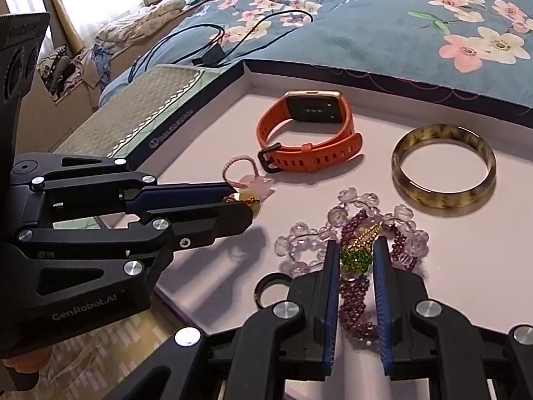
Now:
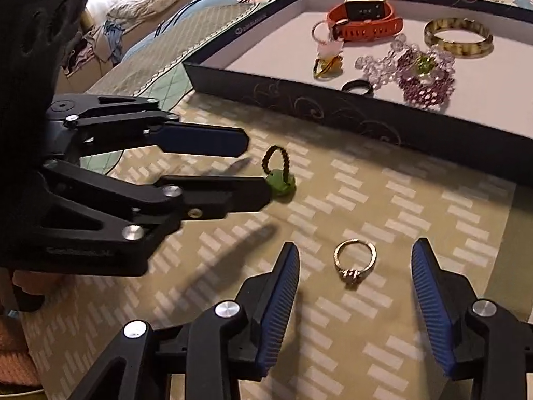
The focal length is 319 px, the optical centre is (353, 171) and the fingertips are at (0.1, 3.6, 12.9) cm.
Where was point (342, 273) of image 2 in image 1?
out of view
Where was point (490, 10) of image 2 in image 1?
[494, 113]
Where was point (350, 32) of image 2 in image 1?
[283, 161]
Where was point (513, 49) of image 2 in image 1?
[525, 177]
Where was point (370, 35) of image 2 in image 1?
[312, 166]
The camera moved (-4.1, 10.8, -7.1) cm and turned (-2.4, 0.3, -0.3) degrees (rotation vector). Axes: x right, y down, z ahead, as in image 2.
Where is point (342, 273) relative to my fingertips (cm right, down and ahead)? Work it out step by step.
In image 1: out of view, so can't triangulate
Estimated depth ~ 13.5 cm
Right of the camera ~ -0.5 cm
Down from the camera ~ 4.5 cm
Offset = (right, down, depth) - fingertips = (-0.5, 4.5, 13.5) - (0.1, 3.6, 12.9) = (-0.6, 0.9, 0.6) cm
If I closed now, would that point be between the fingertips? yes
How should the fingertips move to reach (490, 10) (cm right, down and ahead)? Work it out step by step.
In image 1: (494, 113)
Lens distortion: too large to triangulate
Estimated depth ~ 25.4 cm
Right of the camera ~ 13.0 cm
Down from the camera ~ -15.2 cm
Offset = (right, down, depth) - fingertips = (13.0, -15.2, 25.4) - (0.1, 3.6, 12.9) = (12.9, -18.8, 12.5) cm
If I closed now, would that point be between the fingertips? no
